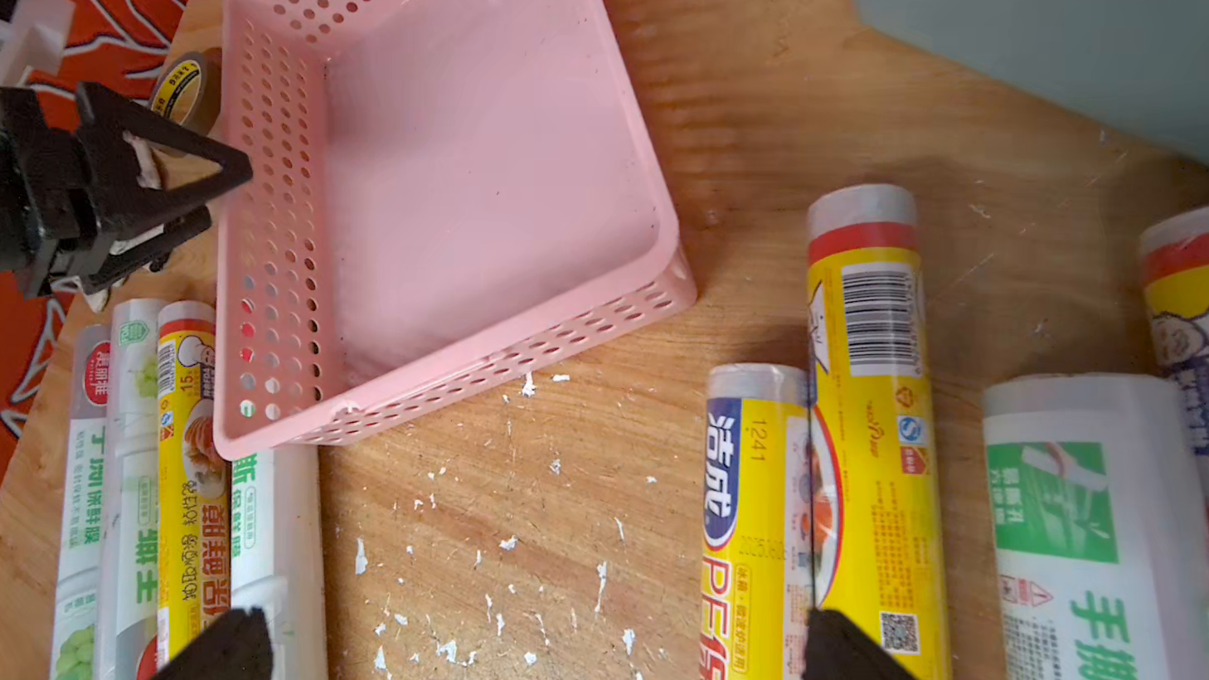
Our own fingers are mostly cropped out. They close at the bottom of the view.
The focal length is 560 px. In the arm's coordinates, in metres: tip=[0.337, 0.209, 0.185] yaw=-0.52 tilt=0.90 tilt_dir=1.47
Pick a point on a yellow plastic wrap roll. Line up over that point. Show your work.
Yellow plastic wrap roll: at (757, 573)
Spot straight below the gripper: (716, 590)
Offset right in the image: about 0.016 m
Offset up in the image: about 0.006 m
Image right, in the arm's axes = (cos(yaw), sin(yaw)) = (cos(-0.52), sin(-0.52)) = (0.868, -0.497)
Image up, in the arm's axes = (-sin(yaw), cos(yaw)) = (0.497, 0.868)
Move = offset right * image right + offset up * image up = 0.016 * (0.868, -0.497) + 0.006 * (0.497, 0.868) = (0.017, -0.003) m
New position = tip + move = (0.337, 0.209) + (0.017, -0.003) = (0.354, 0.206) m
Length of the move = sqrt(0.017^2 + (-0.003)^2) = 0.017 m
Already lined up (within 0.02 m)? 0.017 < 0.02, so yes
